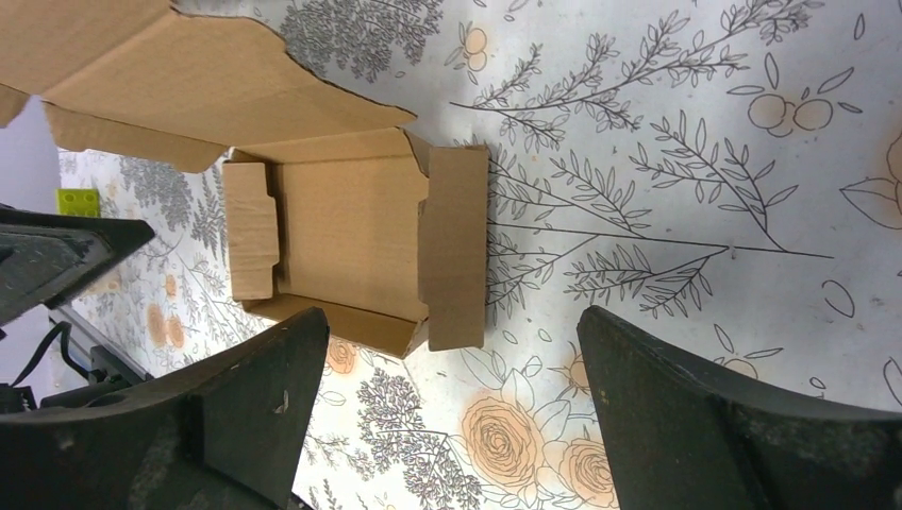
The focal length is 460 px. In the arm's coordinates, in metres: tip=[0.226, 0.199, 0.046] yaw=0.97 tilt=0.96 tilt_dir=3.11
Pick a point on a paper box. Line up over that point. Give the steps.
Paper box: pixel (350, 238)
Going straight down, the gripper lands at: (518, 296)
Error right in the image ≈ -0.096 m
Error up in the image ≈ 0.019 m
Image right, in the arm's axes = (cos(yaw), sin(yaw)) = (cos(0.97), sin(0.97)) = (0.565, 0.825)
Image up, in the arm's axes = (-sin(yaw), cos(yaw)) = (-0.825, 0.565)
Move = error right * image right + error up * image up = -0.096 * (0.565, 0.825) + 0.019 * (-0.825, 0.565) = (-0.070, -0.068) m
Target = tip + move = (0.226, 0.199) + (-0.070, -0.068) = (0.156, 0.131) m
Length of the move = sqrt((-0.070)^2 + (-0.068)^2) = 0.098 m
Lined up before the move (within 0.02 m)? 0.098 >= 0.02, so no
